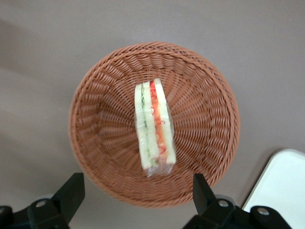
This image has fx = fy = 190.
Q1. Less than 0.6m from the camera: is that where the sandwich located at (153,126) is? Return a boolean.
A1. true

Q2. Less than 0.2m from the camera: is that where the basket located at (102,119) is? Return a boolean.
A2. false

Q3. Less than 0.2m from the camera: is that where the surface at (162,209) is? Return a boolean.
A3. false

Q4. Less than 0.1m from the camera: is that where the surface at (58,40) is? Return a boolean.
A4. false

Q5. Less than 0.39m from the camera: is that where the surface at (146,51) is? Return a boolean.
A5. true

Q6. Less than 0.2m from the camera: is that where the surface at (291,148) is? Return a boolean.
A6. false

